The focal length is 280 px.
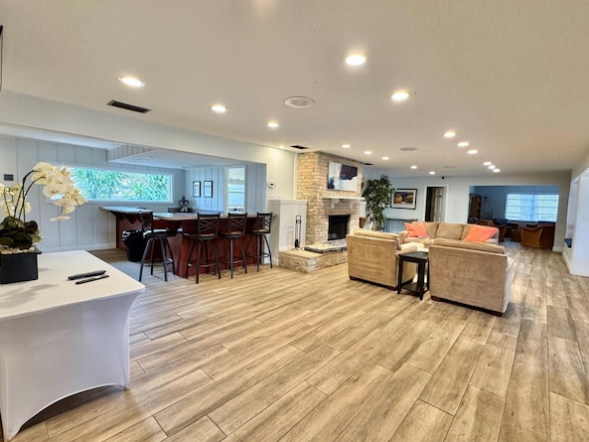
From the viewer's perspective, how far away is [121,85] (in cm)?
260

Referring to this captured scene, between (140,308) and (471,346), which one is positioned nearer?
(471,346)

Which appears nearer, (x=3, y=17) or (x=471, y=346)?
(x=3, y=17)

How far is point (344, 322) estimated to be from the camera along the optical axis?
3116 mm

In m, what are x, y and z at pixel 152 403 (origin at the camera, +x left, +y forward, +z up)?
(0.92, 1.87, -1.19)

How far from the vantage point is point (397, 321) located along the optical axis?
3.17 metres

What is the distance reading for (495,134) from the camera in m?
3.85

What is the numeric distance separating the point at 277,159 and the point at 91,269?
163 inches

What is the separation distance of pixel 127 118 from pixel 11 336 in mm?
3006

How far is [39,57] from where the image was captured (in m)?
2.10

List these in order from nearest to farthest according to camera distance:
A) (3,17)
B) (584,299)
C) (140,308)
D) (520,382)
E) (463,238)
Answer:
(3,17) → (520,382) → (140,308) → (584,299) → (463,238)

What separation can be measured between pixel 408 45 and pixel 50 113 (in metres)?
3.69

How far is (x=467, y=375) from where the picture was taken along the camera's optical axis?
2196 millimetres

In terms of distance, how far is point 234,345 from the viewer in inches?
102

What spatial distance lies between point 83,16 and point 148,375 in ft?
7.79

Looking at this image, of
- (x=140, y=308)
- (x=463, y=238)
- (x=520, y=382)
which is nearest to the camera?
(x=520, y=382)

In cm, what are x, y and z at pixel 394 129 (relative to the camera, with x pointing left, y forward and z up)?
(-138, 382, 126)

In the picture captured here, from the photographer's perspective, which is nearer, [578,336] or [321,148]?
[578,336]

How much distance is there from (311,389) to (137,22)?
2.58 meters

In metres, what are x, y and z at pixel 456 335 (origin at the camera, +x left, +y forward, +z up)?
(-1.67, 2.87, -1.17)

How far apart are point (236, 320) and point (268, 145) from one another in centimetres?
338

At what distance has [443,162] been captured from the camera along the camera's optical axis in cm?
677

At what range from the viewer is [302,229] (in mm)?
6000
